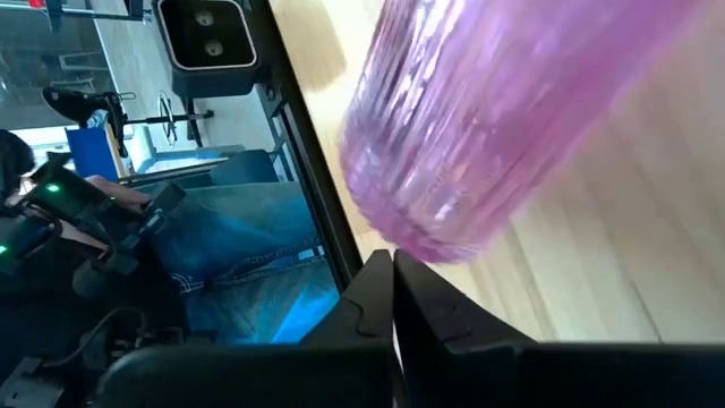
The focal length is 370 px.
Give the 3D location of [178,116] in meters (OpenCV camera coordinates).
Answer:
(-1.362, -0.655, 2.743)

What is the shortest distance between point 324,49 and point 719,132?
0.146 metres

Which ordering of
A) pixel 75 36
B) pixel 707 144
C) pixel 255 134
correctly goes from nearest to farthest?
pixel 707 144 → pixel 255 134 → pixel 75 36

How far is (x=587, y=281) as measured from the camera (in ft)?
0.330

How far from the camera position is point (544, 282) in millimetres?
111

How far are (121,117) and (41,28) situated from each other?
1567mm

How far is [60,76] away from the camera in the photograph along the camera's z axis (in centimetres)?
307.6

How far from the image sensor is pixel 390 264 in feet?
0.298

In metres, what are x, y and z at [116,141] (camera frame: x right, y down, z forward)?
(-1.424, -0.364, 2.128)

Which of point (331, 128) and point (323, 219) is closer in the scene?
point (331, 128)

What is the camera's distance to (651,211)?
0.084 m

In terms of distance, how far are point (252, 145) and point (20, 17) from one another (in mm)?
2448

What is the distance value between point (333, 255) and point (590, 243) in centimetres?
13.7

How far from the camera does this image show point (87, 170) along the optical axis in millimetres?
1979

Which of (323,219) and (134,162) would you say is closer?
(323,219)

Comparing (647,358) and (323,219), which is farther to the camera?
(323,219)

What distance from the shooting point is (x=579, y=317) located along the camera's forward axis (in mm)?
105

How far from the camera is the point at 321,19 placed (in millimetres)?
170

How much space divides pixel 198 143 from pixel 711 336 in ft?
10.142

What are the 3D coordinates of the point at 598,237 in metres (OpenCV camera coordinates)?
(0.062, 0.009, 0.095)

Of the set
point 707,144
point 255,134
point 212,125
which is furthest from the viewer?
point 212,125

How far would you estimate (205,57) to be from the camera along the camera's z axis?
18.8 centimetres

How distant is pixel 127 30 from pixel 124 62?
0.299 metres
